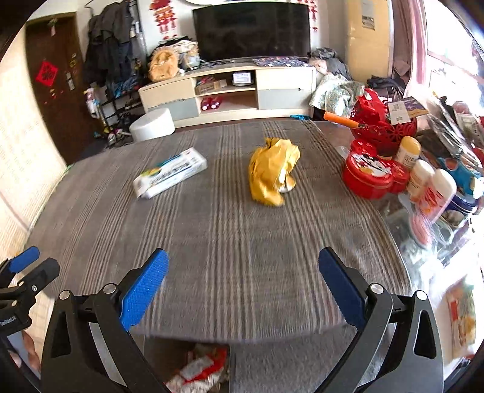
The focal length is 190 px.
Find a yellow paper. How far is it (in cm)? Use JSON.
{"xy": [271, 165], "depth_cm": 28.5}
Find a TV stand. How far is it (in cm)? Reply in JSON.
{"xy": [281, 92], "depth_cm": 129.6}
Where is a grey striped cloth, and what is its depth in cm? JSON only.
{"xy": [244, 277], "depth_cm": 22.4}
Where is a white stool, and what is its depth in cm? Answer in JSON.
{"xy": [157, 123], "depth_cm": 116.0}
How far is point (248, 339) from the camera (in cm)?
16.8
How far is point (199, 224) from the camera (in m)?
0.29
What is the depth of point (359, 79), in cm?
117.5
